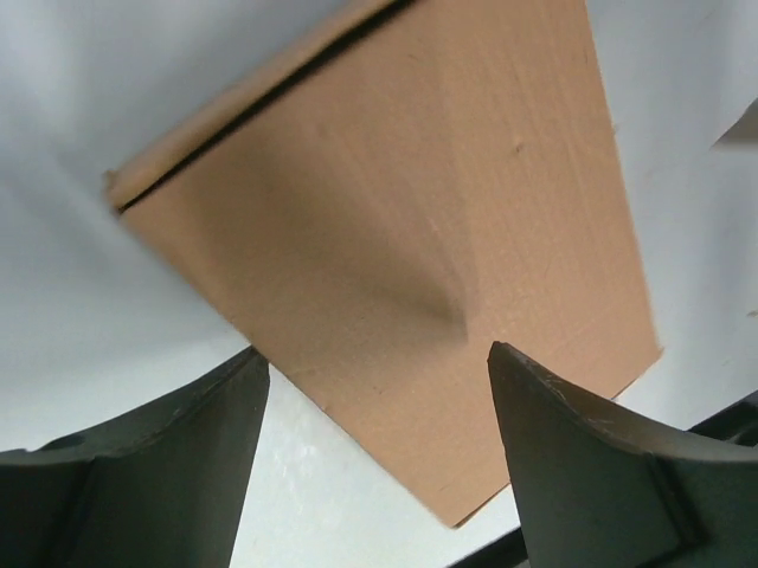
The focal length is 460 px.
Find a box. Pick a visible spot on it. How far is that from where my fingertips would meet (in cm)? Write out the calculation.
Where the fingertips would meet: at (372, 344), depth ≈ 14.9 cm
Box: at (398, 201), depth ≈ 12.0 cm
Ahead = object depth - fingertip depth = 12.0 - 14.9 = -2.9 cm
Right of the fingertips ≈ 0.7 cm
Down from the fingertips ≈ -4.1 cm
Straight-line distance = sqrt(ahead^2 + right^2 + down^2) = sqrt((-2.9)^2 + 0.7^2 + (-4.1)^2) = 5.1 cm
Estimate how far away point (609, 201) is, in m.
0.155
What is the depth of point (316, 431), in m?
0.185
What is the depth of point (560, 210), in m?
0.146
